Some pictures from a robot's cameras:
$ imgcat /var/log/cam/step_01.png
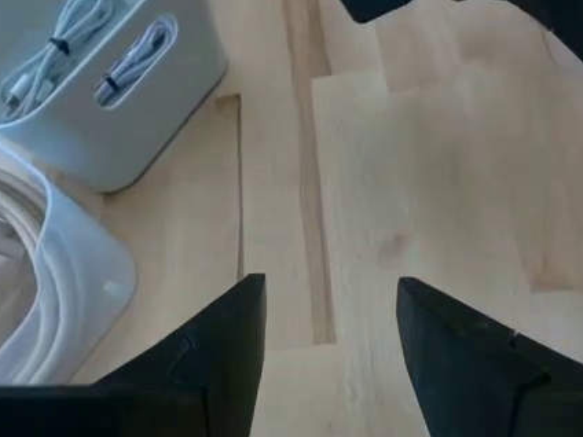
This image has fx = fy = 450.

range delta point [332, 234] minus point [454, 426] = 14.7 cm
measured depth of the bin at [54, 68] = 30.3 cm
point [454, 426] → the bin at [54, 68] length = 32.7 cm
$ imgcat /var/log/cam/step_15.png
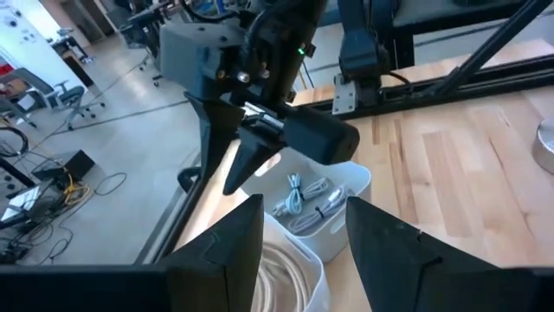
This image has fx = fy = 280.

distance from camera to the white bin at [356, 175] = 41.6 cm
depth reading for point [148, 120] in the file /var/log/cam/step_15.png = 350.6 cm
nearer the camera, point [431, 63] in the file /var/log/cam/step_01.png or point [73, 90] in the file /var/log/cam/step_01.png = Point [73, 90] in the file /var/log/cam/step_01.png
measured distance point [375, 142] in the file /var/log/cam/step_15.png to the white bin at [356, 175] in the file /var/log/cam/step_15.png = 15.2 cm
